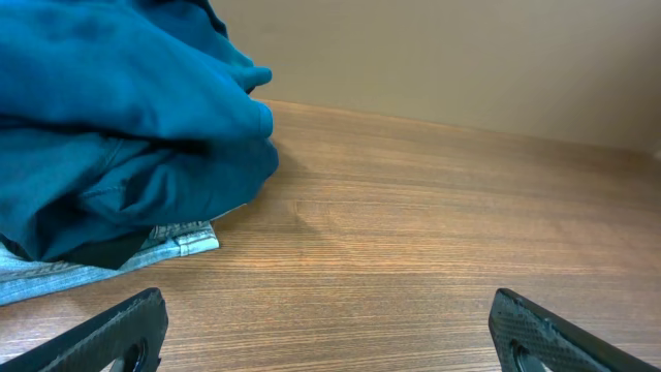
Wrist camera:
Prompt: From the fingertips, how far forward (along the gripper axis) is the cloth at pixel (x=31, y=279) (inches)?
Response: The approach-axis offset between the TCP and the cloth at pixel (x=31, y=279) is 4.2 in.

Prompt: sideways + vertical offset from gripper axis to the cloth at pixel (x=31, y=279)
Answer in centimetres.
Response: The alignment correction needed for the cloth at pixel (x=31, y=279) in the gripper's own frame is 20.8 cm left and 8.7 cm down.

